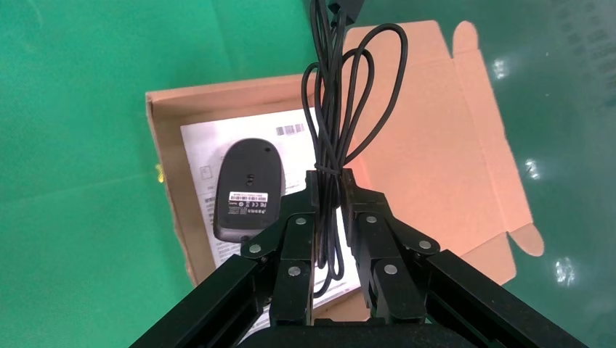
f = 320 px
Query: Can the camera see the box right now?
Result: yes
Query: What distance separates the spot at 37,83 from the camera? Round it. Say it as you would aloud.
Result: twenty-five centimetres
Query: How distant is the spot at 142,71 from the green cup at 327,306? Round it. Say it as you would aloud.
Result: not visible
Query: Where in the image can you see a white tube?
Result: white tube not found
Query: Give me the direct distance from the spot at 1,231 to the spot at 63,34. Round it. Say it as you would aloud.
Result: seventeen centimetres
